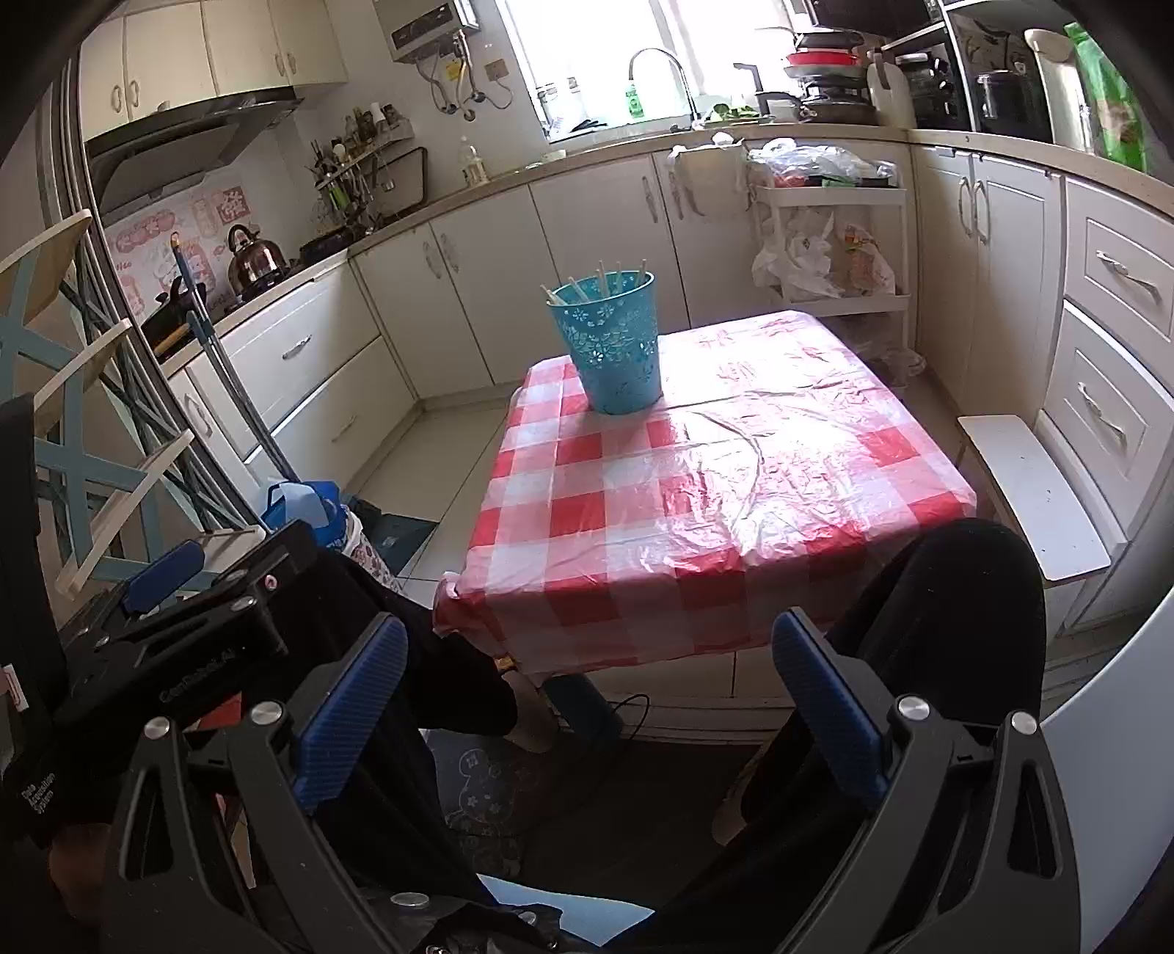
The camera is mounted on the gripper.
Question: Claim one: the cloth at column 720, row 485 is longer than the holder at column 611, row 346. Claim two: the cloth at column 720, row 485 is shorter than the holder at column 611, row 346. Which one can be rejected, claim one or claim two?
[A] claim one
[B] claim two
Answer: B

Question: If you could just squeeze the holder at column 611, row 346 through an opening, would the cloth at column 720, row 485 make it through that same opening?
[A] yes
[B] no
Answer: B

